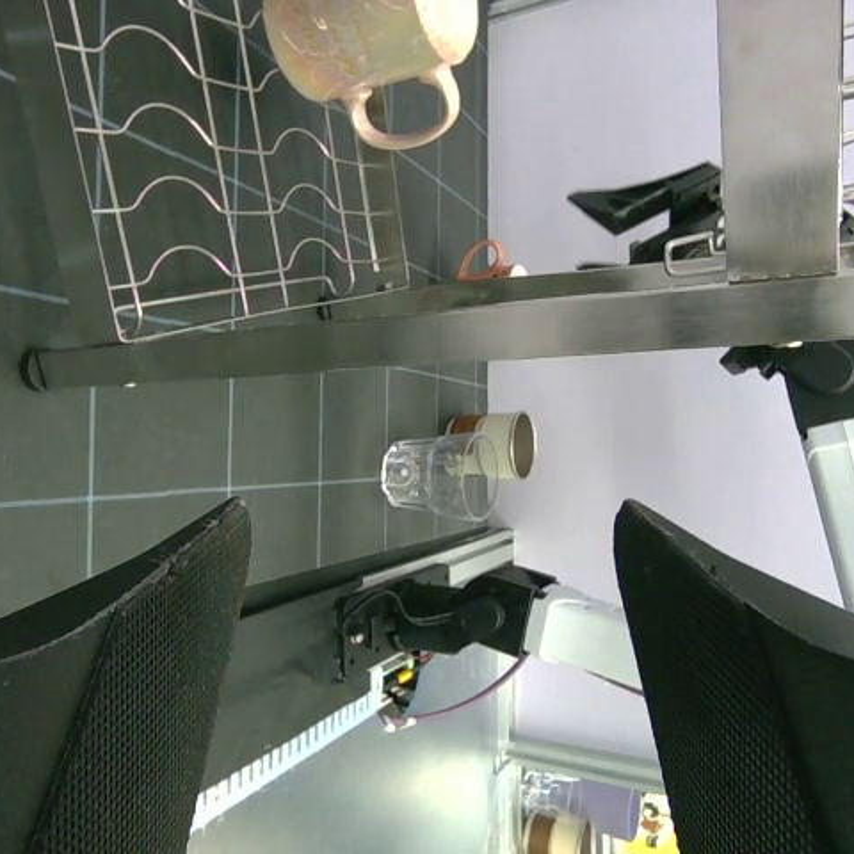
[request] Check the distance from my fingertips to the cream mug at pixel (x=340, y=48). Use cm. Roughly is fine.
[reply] I'd put it at 39 cm.
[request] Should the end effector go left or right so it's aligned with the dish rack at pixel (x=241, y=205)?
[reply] I'd say left.
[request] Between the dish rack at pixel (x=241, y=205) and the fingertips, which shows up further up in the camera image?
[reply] In the camera image, the dish rack at pixel (x=241, y=205) appears further up.
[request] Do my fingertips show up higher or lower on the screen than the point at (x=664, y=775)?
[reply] The fingertips are higher in the frame.
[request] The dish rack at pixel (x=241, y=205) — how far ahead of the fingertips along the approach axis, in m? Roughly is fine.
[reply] Estimated 0.36 m.
